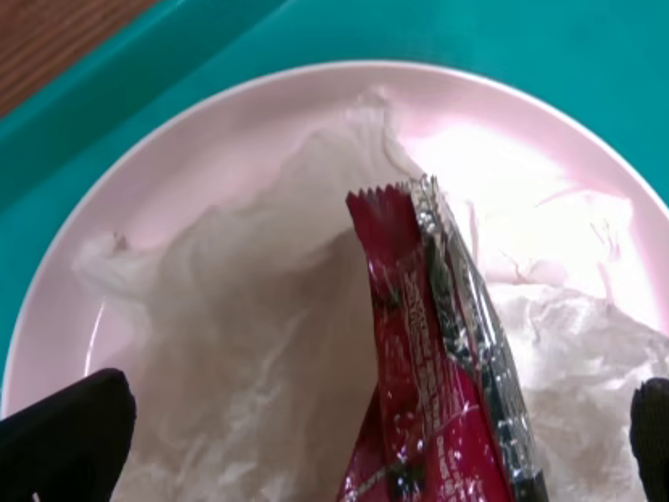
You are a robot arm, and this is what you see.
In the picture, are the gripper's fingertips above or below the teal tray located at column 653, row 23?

In the picture, the gripper's fingertips are below the teal tray located at column 653, row 23.

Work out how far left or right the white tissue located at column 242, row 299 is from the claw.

My estimate is 3.6 centimeters left.

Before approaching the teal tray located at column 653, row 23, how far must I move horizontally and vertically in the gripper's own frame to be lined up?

In the tool frame, pointing the fingers straight at the teal tray located at column 653, row 23 calls for a shift of 8.0 centimeters right and 5.5 centimeters up.

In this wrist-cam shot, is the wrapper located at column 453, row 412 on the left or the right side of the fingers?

Right, I think.

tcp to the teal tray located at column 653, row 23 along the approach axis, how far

The teal tray located at column 653, row 23: 9.2 centimeters.

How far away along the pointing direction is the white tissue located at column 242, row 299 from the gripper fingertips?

Roughly 4.3 centimeters.

